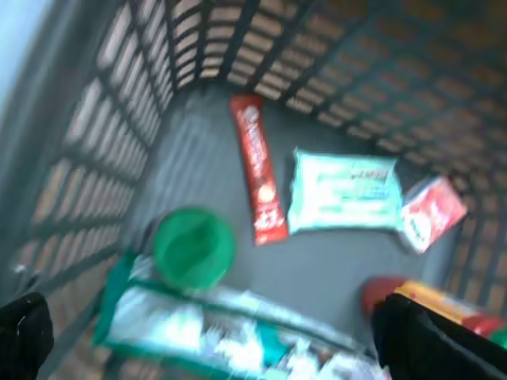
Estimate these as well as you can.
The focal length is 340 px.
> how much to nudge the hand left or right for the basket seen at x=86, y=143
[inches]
left 2.5 in
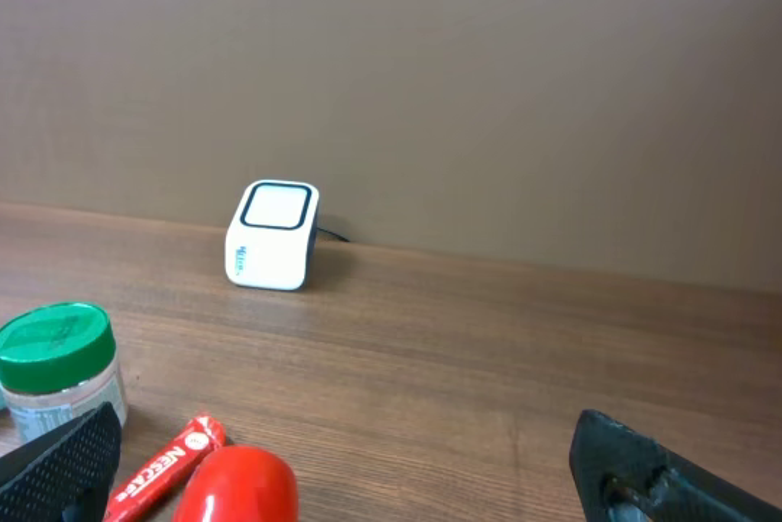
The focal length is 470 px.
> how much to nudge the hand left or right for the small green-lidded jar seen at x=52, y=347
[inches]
left 6.9 in
